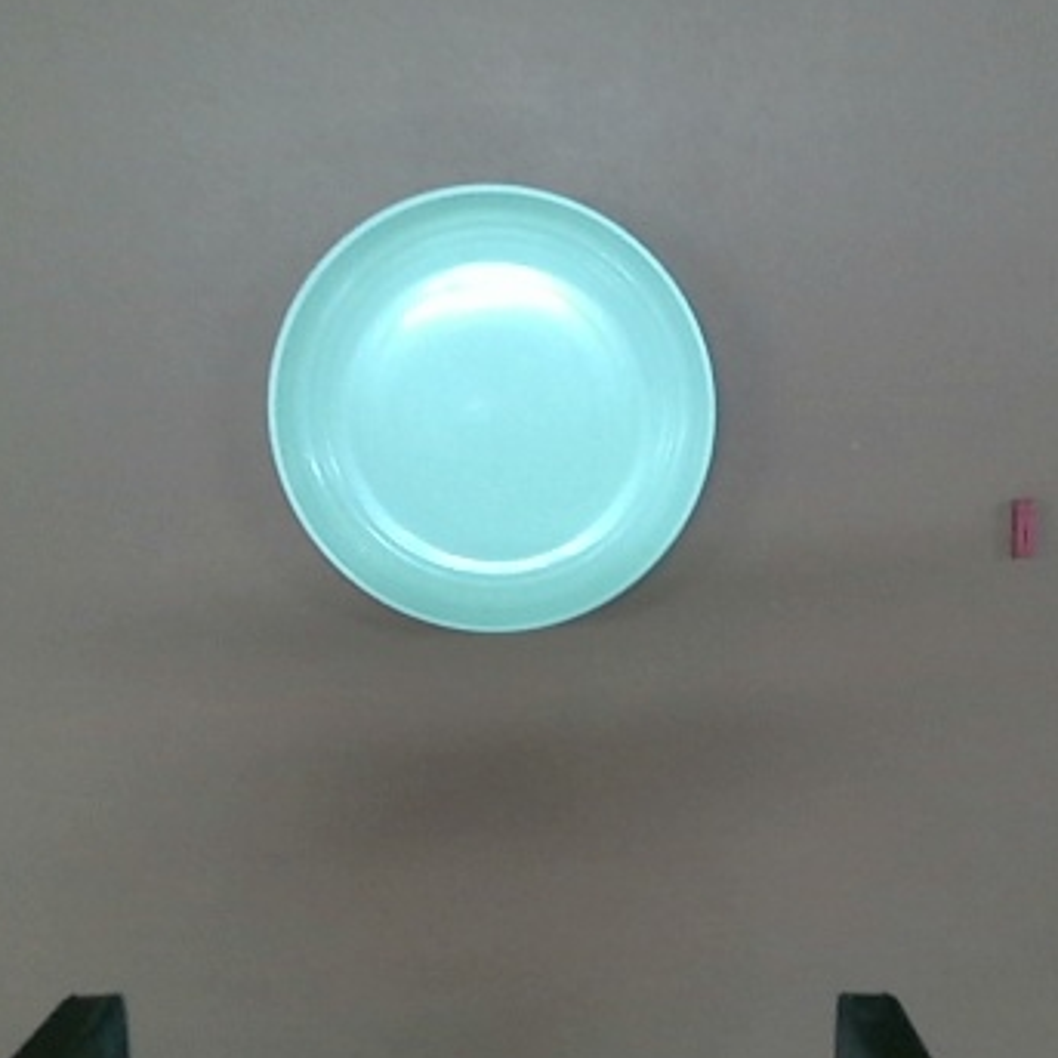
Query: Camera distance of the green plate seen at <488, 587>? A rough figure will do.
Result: Somewhere near 0.56 m.
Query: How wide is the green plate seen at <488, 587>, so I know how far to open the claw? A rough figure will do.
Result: My estimate is 0.20 m.
